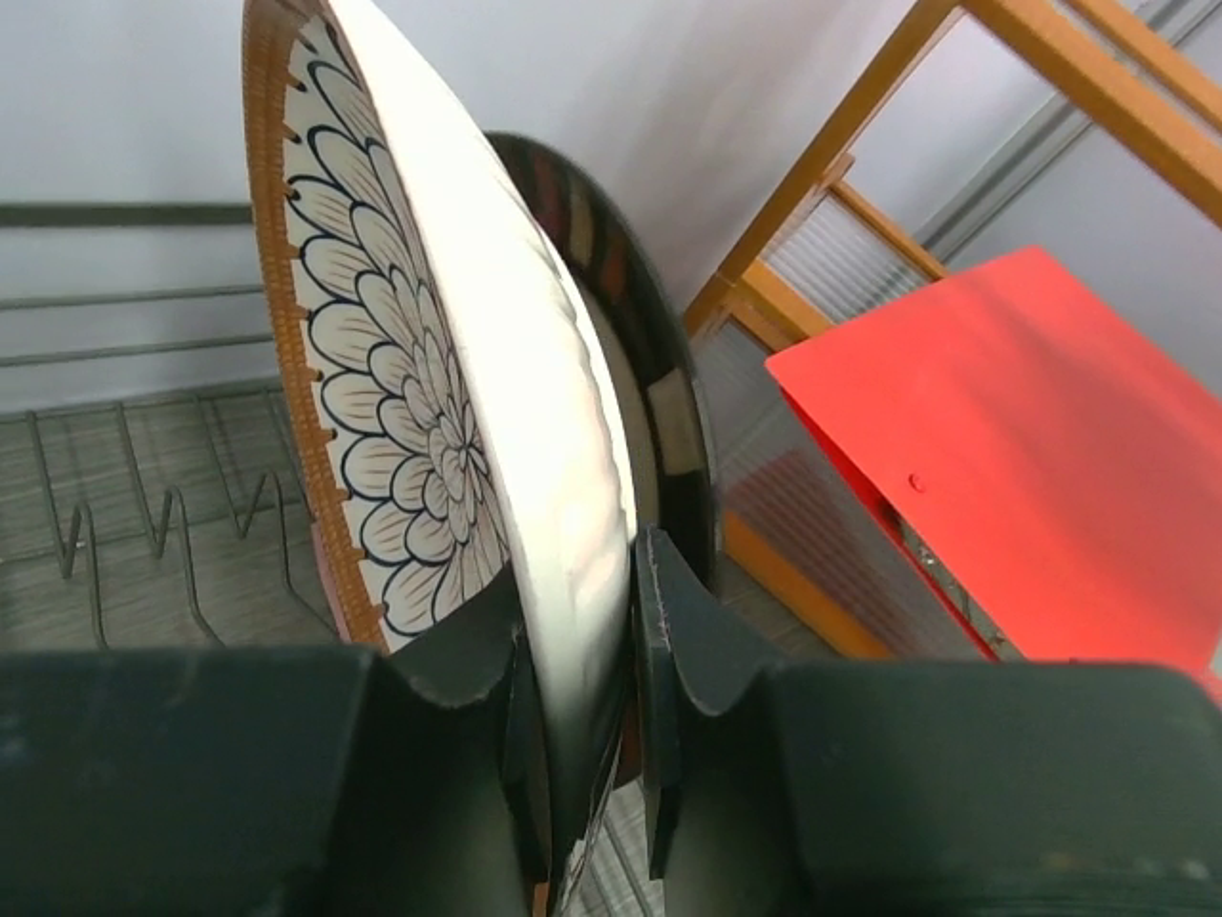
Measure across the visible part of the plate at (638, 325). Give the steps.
True size ≈ 12.1 cm
Opposite edges: (552, 149), (716, 561)
Size in pixels = √((716 − 552)² + (561 − 149)²) = 443 px
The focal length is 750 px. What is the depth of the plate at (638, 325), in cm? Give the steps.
Depth = focal length × true size ÷ size in pixels = 750 × 12.1 ÷ 443 = 20.5 cm
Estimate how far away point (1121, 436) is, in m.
0.38
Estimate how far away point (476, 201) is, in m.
0.09
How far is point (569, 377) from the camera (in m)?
0.10
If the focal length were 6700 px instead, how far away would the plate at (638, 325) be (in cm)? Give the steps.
Depth = focal length × true size ÷ size in pixels = 6700 × 12.1 ÷ 443 = 183.0 cm
